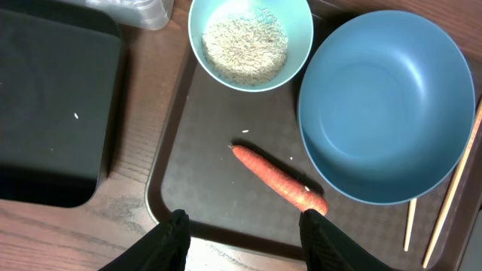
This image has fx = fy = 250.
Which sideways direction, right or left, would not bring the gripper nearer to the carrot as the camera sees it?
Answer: left
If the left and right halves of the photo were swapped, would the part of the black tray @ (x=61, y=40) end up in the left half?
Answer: no
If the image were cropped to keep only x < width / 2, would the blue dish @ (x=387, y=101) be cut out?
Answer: yes
